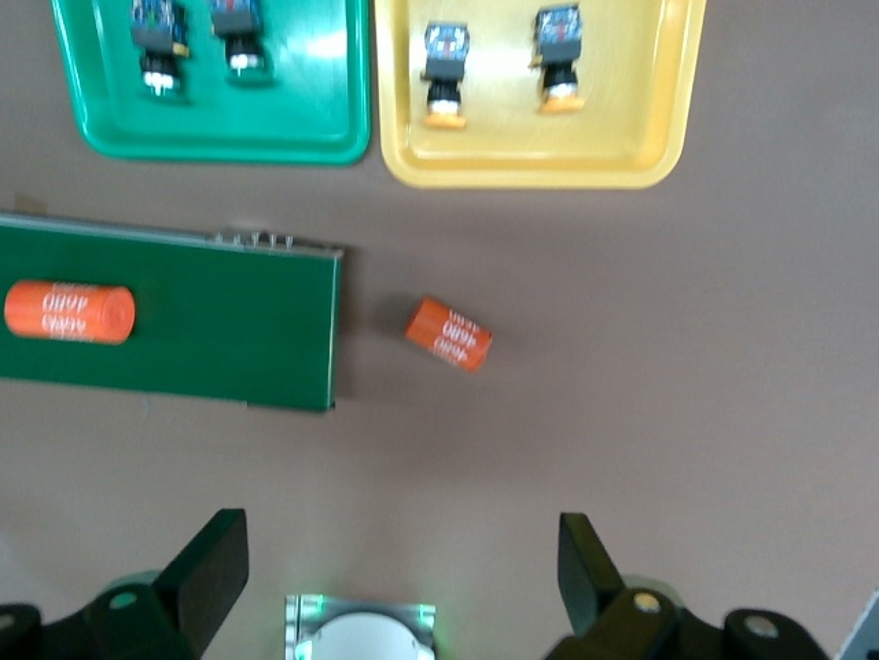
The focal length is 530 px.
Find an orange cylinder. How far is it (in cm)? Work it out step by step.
Pixel: (69, 311)
Opposite edges: (68, 339), (71, 283)
Apparent size = √((71 − 68)² + (339 − 283)²) = 56 px
Physical size ≈ 4.8 cm
Depth = focal length × physical size / apparent size = 530 × 4.8 / 56 = 45.4 cm
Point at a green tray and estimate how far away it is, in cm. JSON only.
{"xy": [294, 117], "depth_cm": 47.7}
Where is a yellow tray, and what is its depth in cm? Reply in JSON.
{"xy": [534, 151], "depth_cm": 49.1}
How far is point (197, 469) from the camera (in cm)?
61.7
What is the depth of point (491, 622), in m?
0.71
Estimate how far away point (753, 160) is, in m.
0.49
